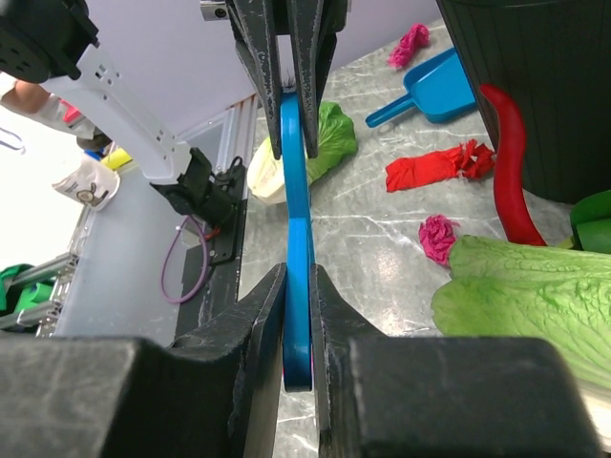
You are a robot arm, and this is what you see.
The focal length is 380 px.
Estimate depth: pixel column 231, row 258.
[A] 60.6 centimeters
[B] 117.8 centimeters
A
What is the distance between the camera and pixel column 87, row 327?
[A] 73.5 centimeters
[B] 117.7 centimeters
A
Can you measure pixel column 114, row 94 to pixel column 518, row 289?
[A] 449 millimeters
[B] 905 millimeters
A
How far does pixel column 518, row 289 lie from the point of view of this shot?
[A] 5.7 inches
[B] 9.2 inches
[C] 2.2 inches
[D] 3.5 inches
B
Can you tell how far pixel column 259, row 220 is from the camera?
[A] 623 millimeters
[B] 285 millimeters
A
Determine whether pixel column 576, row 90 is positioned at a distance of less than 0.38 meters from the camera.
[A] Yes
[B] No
A
